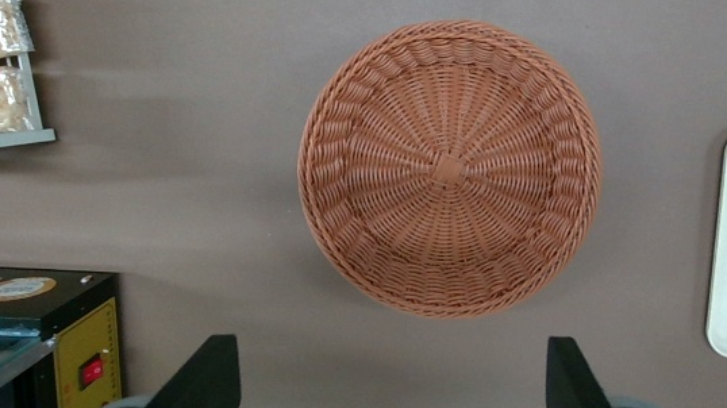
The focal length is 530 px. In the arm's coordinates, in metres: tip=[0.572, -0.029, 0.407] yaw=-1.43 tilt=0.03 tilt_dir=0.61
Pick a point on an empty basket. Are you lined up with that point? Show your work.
Empty basket: pixel (449, 166)
Spot straight below the gripper: (427, 172)
Gap right in the image: about 0.023 m
Gap up in the image: about 0.006 m
Image right, in the arm's axes = (cos(yaw), sin(yaw)) = (cos(-1.43), sin(-1.43)) = (0.140, -0.990)
Image up, in the arm's axes = (-sin(yaw), cos(yaw)) = (0.990, 0.140)
Move = gap right * image right + gap up * image up = 0.023 * (0.140, -0.990) + 0.006 * (0.990, 0.140) = (0.009, -0.022) m
New position = tip + move = (0.572, -0.029) + (0.009, -0.022) = (0.581, -0.051) m
Length of the move = sqrt(0.009^2 + (-0.022)^2) = 0.024 m
Lined up (within 0.02 m)? 0.024 >= 0.02, so no
